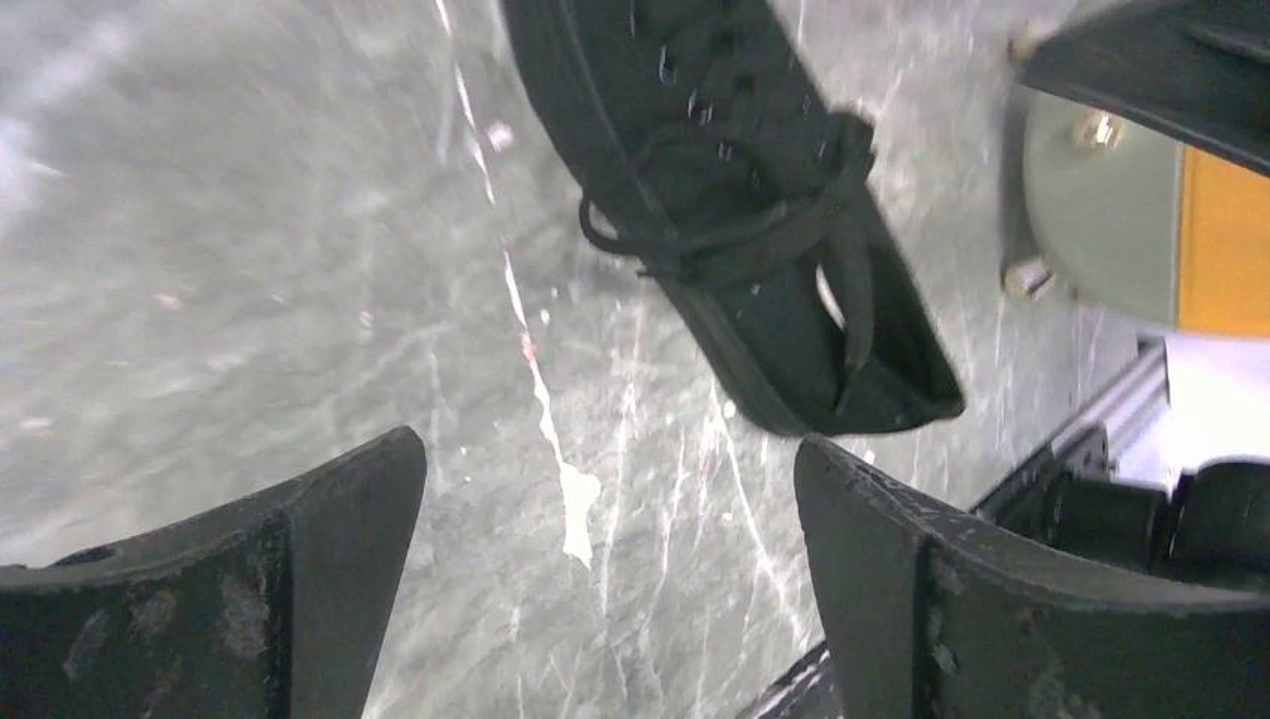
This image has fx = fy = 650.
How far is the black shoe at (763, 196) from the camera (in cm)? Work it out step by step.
True span ≈ 10.0 cm
Endpoints: (606, 250), (872, 159)
Span in pixels = √((872 − 606)² + (250 − 159)²) = 281 px
Depth = focal length × true span / span in pixels = 650 × 10.0 / 281 = 23.1 cm
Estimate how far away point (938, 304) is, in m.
0.375
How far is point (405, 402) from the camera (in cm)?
19.4
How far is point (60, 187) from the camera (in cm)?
14.6
